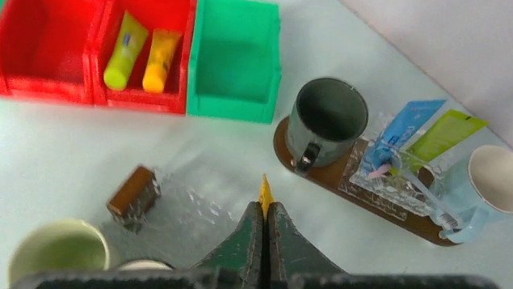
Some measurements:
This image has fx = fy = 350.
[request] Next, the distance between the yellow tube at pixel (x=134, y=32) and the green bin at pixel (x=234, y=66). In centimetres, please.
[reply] Approx. 15.4 centimetres.
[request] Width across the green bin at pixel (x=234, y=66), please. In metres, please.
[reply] Approx. 0.119 metres.
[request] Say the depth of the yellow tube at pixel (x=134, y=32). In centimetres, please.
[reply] Approx. 50.2 centimetres.
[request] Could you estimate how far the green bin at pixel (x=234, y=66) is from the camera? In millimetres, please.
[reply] Approx. 553 millimetres.
